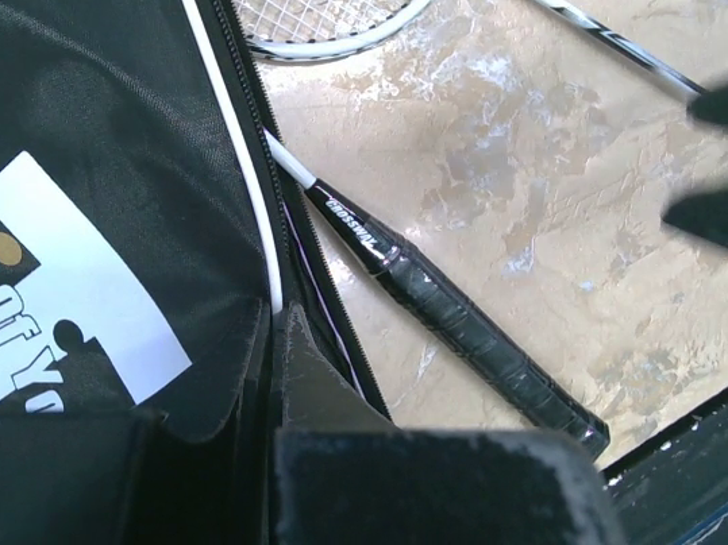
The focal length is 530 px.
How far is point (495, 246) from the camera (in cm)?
27.5
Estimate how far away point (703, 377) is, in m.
0.320
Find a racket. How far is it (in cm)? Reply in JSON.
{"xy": [408, 275], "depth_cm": 24.0}
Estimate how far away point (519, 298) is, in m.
0.282
